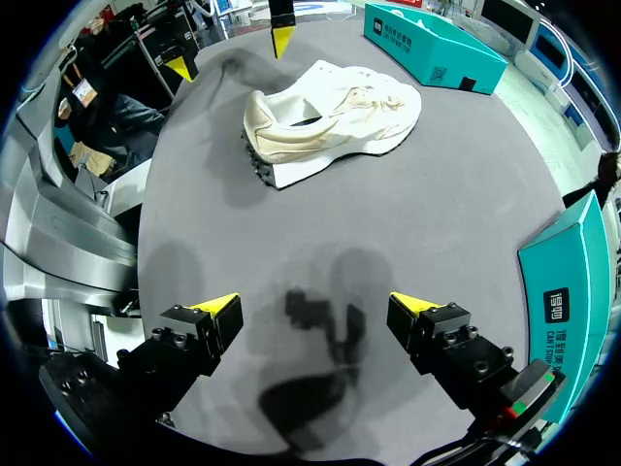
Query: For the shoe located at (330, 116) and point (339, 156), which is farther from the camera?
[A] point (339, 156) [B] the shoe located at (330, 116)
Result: [A] point (339, 156)
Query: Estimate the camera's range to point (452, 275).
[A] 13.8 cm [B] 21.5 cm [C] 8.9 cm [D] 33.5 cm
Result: [B] 21.5 cm
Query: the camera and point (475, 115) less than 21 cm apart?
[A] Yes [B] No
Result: [B] No
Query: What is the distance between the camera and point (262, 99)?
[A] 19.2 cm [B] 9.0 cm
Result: [A] 19.2 cm
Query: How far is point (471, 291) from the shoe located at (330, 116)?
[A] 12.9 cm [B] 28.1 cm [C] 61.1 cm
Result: [B] 28.1 cm
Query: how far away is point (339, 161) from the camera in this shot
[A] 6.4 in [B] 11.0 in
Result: [B] 11.0 in
